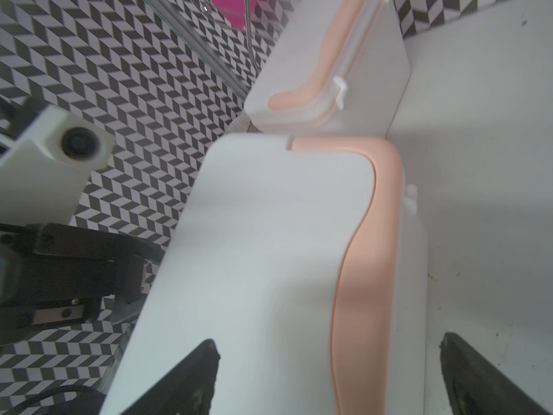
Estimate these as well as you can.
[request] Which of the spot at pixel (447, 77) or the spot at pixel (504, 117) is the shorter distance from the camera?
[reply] the spot at pixel (504, 117)
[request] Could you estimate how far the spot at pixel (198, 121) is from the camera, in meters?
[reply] about 0.726 m
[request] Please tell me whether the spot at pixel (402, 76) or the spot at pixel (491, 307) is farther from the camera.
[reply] the spot at pixel (402, 76)
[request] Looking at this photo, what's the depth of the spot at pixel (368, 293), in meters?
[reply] about 0.112 m
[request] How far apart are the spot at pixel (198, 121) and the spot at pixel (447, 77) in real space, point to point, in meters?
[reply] about 0.628 m
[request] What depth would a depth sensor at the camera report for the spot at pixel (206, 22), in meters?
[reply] about 0.632 m
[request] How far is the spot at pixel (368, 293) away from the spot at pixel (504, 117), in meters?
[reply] about 0.287 m
